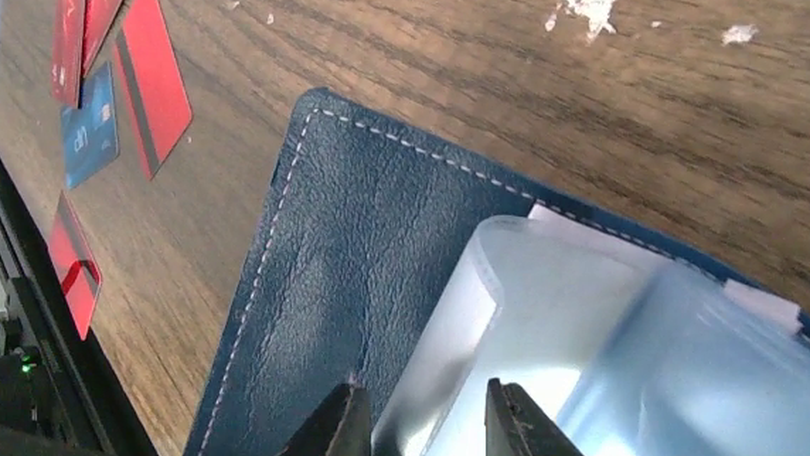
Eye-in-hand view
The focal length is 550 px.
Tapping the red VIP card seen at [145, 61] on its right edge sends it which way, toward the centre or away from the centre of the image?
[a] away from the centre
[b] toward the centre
[a]
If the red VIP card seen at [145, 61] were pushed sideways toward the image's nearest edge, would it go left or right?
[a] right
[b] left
[b]
